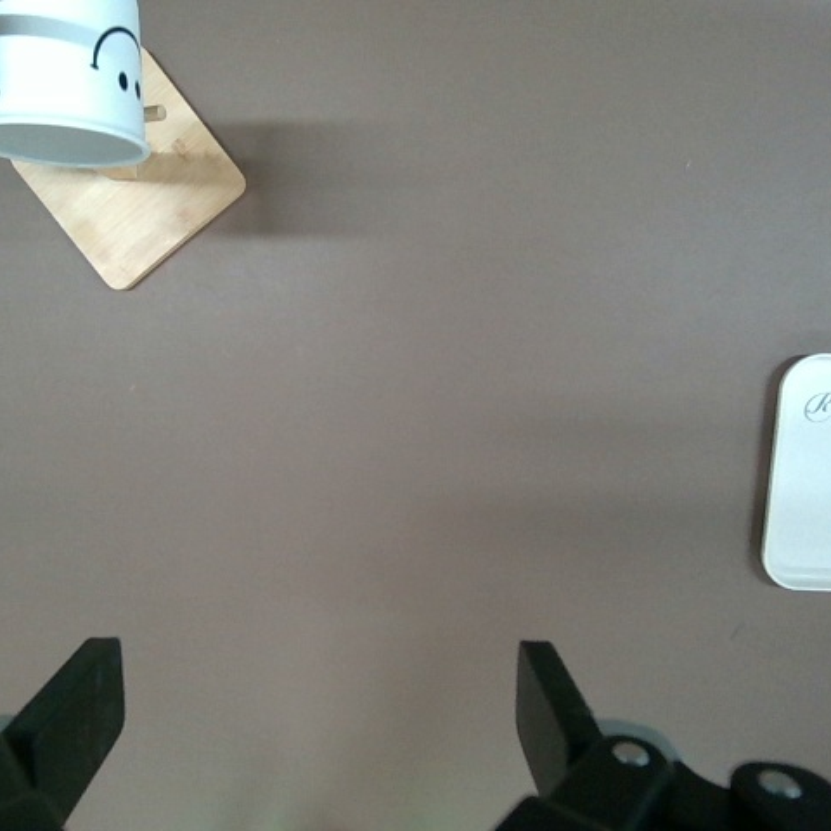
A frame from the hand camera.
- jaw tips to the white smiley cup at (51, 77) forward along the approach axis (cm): 18.4
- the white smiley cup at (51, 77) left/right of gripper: left
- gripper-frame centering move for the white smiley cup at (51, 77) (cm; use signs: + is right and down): [-14.4, -21.8]
